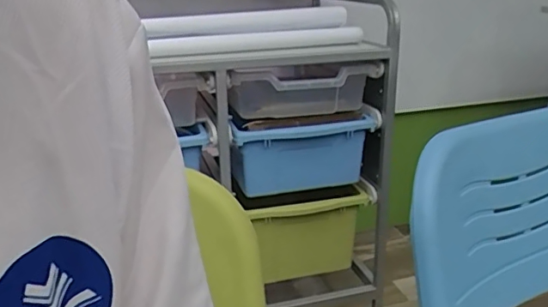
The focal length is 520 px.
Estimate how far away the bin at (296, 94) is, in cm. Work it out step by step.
Edges: (227, 80), (383, 72)
Actual span ≈ 30.7 cm
Span in the image = sqrt((383 - 227)^2 + (80 - 72)^2) = 156 px
Depth = focal length * actual span / span in the image = 520 * 30.7 / 156 = 102.3 cm
